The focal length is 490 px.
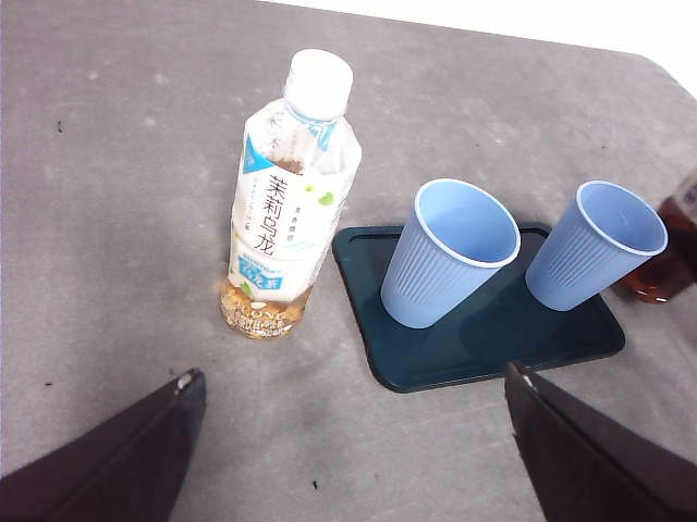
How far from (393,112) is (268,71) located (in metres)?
0.154

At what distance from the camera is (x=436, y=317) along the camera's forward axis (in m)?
0.398

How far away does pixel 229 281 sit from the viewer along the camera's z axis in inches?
13.31

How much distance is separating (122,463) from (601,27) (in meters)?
1.025

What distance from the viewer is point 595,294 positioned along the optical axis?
463mm

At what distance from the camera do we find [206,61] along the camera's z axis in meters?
0.547

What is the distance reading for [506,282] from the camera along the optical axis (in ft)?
1.581

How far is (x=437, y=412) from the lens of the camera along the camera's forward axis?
376mm

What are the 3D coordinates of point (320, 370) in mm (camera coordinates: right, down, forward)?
(-27, 81, 369)

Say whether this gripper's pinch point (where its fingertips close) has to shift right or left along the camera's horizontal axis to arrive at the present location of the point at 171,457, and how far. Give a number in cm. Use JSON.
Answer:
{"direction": "left", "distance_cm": 3.9}

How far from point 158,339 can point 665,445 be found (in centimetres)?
42.4

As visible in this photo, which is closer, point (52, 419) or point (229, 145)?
point (52, 419)

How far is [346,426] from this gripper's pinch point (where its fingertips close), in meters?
0.242

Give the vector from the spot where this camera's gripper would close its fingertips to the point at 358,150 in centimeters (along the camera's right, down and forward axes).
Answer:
(0.0, -9.0, 14.2)

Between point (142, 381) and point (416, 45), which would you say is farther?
point (416, 45)

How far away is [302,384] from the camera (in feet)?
1.176

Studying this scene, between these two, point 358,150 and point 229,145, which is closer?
point 358,150

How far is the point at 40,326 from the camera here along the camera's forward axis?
1.076 feet

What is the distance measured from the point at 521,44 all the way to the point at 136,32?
60.3 centimetres

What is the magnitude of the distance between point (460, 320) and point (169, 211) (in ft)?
0.867

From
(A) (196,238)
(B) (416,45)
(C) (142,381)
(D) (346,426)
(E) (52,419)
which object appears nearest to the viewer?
(E) (52,419)

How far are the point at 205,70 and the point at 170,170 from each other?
0.525 feet

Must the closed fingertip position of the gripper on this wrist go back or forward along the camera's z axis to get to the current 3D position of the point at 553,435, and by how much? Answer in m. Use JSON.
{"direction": "back", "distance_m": 0.027}

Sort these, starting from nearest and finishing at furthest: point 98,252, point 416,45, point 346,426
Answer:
point 346,426 → point 98,252 → point 416,45

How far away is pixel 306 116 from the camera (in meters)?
0.236

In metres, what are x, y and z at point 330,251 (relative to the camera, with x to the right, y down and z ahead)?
(-0.023, -0.009, 0.443)

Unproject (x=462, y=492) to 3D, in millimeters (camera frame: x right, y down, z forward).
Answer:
(74, 161, 346)
